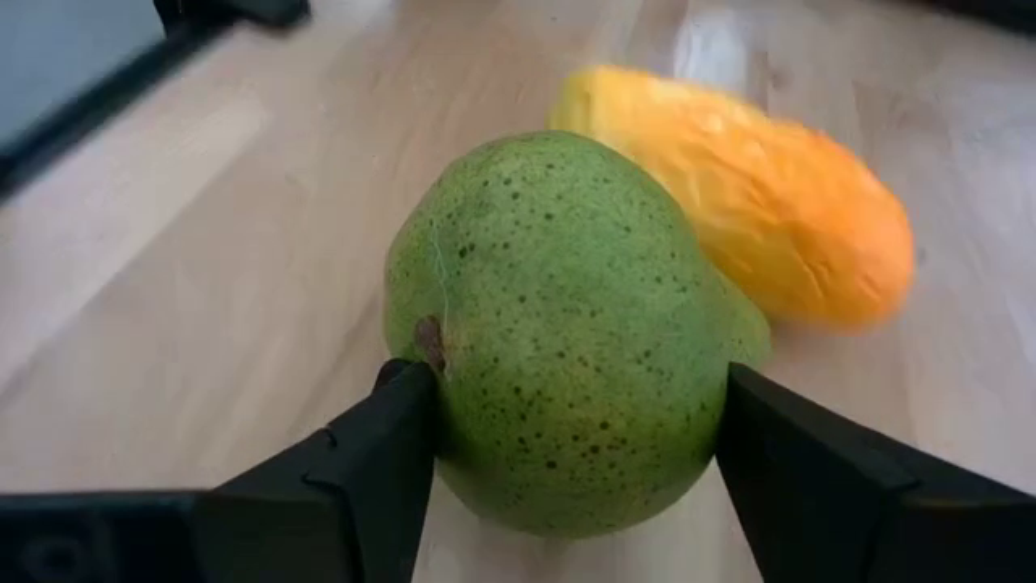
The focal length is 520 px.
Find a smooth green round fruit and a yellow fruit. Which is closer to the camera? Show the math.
Smooth green round fruit: pixel (573, 316), depth ~ 7.7 cm
Yellow fruit: pixel (797, 217), depth ~ 12.7 cm
Compare the depths: 7.7 < 12.7
Closer to the camera: smooth green round fruit
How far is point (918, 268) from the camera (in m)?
0.194
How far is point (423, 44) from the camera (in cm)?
22.9
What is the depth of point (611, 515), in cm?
8.1
